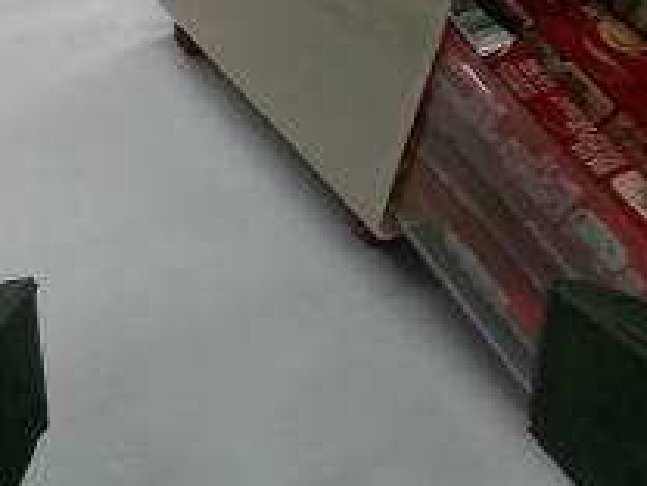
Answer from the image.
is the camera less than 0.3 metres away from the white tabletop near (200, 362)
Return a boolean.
true

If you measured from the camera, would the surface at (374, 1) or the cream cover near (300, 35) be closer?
the surface at (374, 1)

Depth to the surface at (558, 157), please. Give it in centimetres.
about 14.6 centimetres

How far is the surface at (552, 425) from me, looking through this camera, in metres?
about 0.097 metres

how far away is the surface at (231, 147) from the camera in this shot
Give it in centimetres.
about 24.3 centimetres

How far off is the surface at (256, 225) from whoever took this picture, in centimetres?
about 21.9 centimetres

